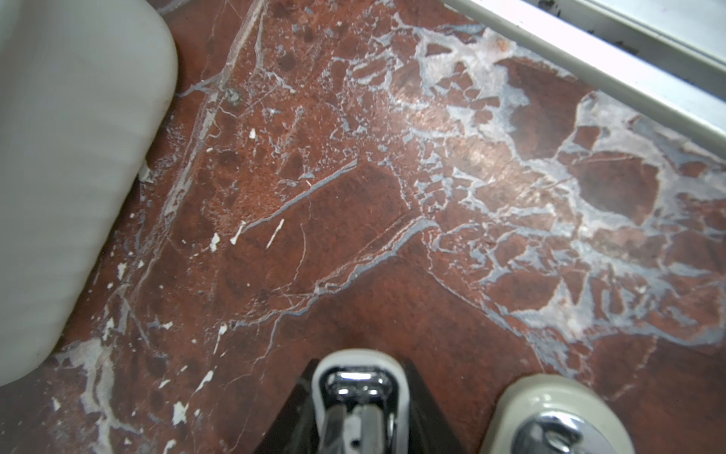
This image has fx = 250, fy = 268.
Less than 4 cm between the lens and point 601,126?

No.

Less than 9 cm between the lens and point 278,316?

No.

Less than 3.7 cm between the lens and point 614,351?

No.

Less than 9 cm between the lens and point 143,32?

No.

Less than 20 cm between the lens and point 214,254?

Yes.

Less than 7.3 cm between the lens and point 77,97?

No.

